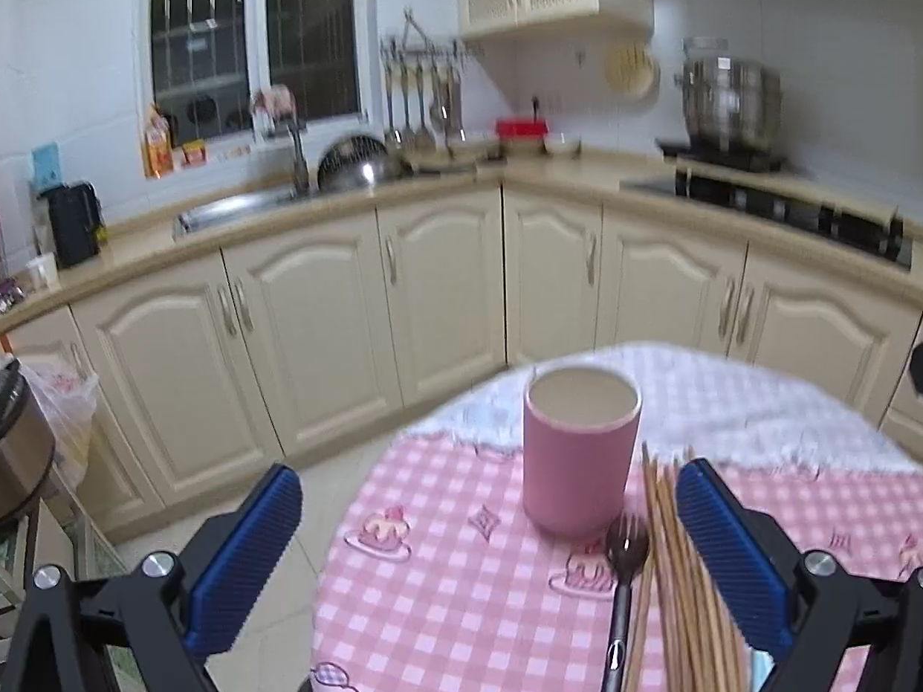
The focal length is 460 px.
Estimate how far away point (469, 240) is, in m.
1.404
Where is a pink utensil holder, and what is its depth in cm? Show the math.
Pixel: (580, 412)
Edge pixels: (523, 451), (632, 453)
Size in pixels = √((632 - 523)² + (453 - 451)²) = 109 px
Physical size ≈ 7.5 cm
Distance = focal length · physical size / size in pixels = 460 · 7.5 / 109 = 31.7 cm
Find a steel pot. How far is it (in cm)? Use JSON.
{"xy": [728, 96], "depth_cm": 90.3}
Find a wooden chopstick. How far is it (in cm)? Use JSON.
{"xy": [646, 576], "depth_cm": 27.8}
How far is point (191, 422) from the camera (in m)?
1.039
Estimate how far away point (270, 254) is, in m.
1.038
